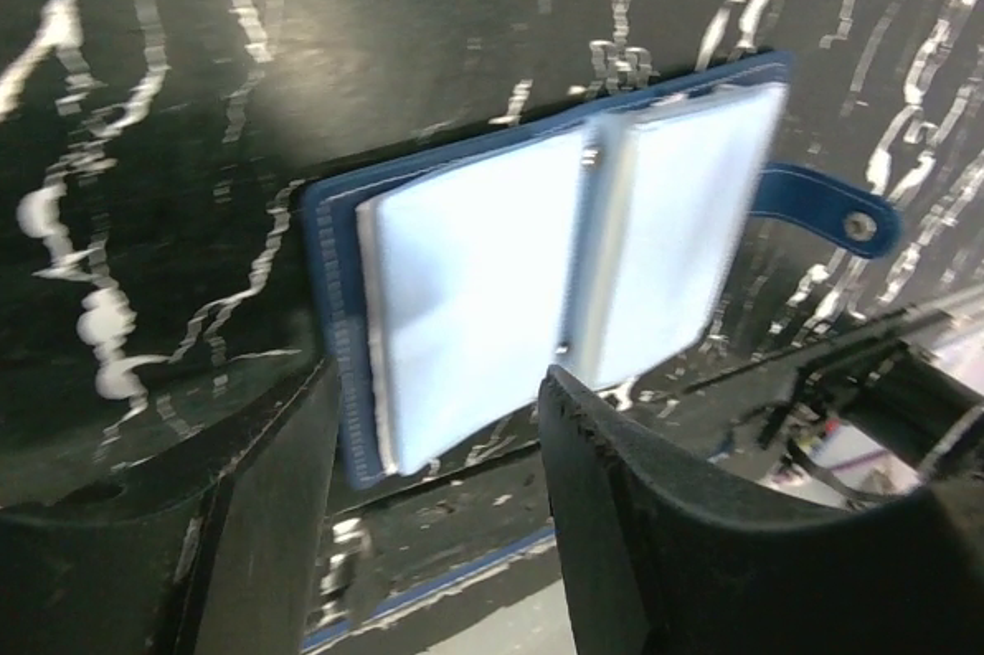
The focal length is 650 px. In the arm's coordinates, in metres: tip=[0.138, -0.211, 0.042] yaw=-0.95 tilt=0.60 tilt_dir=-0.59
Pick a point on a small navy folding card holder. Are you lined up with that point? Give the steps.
Small navy folding card holder: at (572, 238)
Spot straight below the gripper: (396, 330)
Error right in the picture ≈ 0.056 m
Error up in the picture ≈ 0.006 m
Picture right, in the arm's axes = (cos(yaw), sin(yaw)) = (cos(-0.95), sin(-0.95)) = (0.582, -0.813)
Picture up, in the arm's axes = (-sin(yaw), cos(yaw)) = (0.813, 0.582)
Move = error right * picture right + error up * picture up = 0.056 * (0.582, -0.813) + 0.006 * (0.813, 0.582) = (0.037, -0.042) m
Target = tip + move = (0.138, -0.211) + (0.037, -0.042) = (0.175, -0.253) m
Length of the move = sqrt(0.037^2 + (-0.042)^2) = 0.056 m
Lined up (within 0.02 m)? 0.056 >= 0.02, so no
